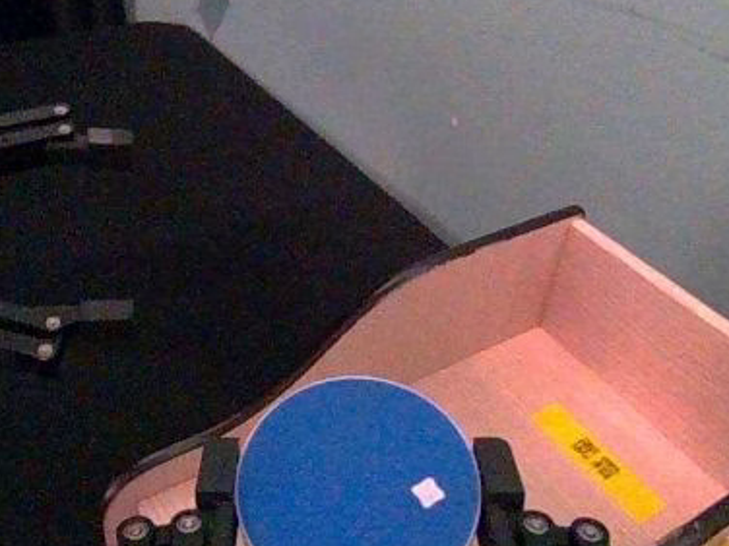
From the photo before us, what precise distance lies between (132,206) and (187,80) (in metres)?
0.20

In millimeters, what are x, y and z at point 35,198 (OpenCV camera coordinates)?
(-222, -50, 500)

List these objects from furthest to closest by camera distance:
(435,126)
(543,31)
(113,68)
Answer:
1. (113,68)
2. (435,126)
3. (543,31)

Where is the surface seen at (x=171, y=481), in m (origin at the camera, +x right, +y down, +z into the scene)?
(-0.061, 0.066, 0.242)

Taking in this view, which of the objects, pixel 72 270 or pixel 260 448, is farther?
pixel 72 270

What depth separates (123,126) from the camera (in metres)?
0.59

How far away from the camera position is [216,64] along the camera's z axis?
687 mm

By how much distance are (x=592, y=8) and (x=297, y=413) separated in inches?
10.95

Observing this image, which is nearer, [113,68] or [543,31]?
[543,31]

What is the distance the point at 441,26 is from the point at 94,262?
0.830 feet

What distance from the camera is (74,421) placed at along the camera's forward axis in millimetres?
365

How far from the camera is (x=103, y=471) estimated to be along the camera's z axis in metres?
0.34

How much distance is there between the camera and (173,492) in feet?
0.80

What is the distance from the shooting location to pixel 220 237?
0.49 meters

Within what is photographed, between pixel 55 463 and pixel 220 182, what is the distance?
247 mm

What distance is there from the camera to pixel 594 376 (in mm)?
300

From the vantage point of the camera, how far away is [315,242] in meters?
0.49

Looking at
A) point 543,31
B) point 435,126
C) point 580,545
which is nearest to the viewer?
point 580,545

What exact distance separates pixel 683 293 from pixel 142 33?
2.038 feet

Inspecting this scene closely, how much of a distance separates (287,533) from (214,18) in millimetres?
647

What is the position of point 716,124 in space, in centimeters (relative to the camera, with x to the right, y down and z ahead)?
(14.9, -6.3, 32.8)

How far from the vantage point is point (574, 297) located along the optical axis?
296 millimetres

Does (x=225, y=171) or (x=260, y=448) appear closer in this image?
(x=260, y=448)
